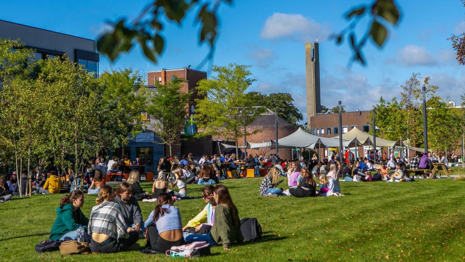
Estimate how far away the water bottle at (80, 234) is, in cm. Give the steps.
Edge pixels: (81, 225), (79, 242)
Physical size ≈ 29.9 cm
Size in pixels = √((81 - 79)² + (242 - 225)²) = 17 px
Focal length ≈ 570 px
Distance from the camera = focal length · physical size / size in pixels = 570 · 29.9 / 17 = 1002.5 cm
